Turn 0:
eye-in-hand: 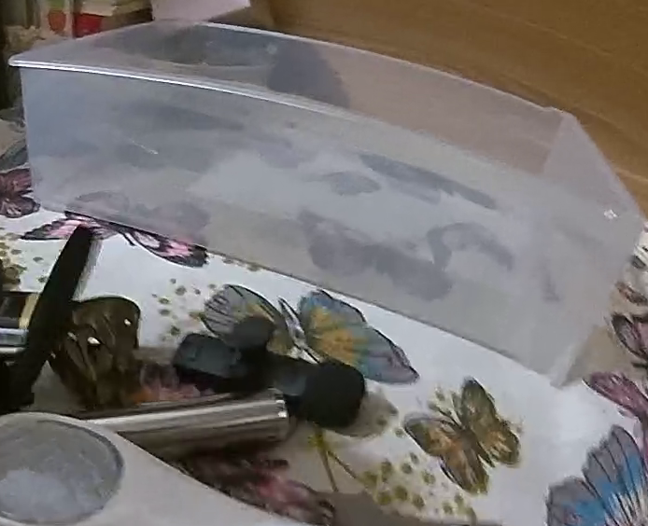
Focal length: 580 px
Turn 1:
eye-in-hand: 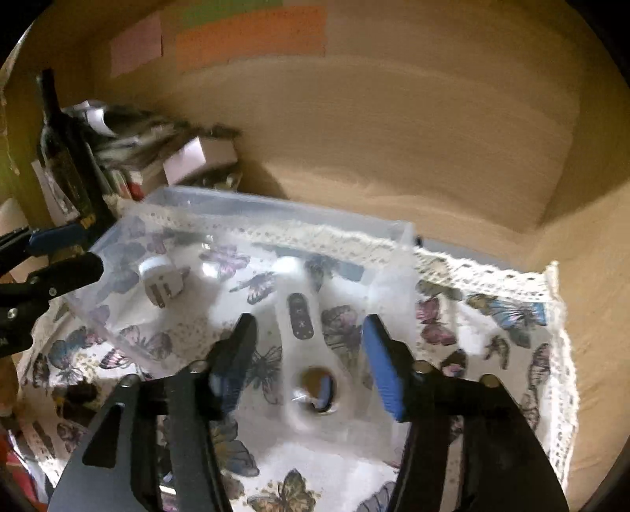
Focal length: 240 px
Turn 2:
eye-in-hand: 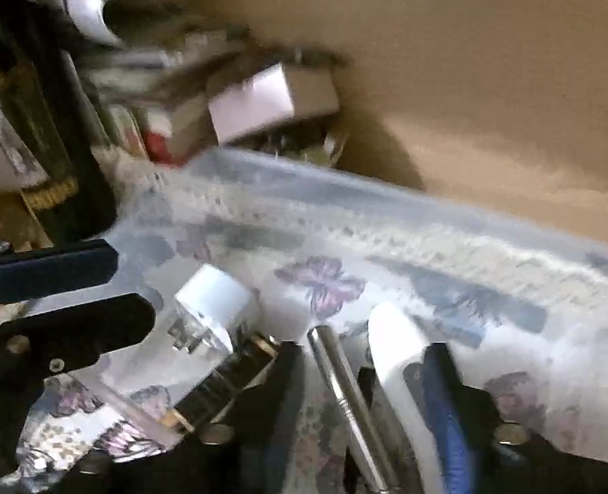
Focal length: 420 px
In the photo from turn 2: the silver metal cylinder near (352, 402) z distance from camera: 19 cm
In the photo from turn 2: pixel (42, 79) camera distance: 24 cm
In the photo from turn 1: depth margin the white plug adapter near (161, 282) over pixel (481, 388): 13 cm
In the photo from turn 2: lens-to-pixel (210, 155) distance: 26 cm
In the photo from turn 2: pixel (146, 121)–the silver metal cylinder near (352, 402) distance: 24 cm
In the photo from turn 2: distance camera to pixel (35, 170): 27 cm
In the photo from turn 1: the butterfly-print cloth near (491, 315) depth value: 20 cm
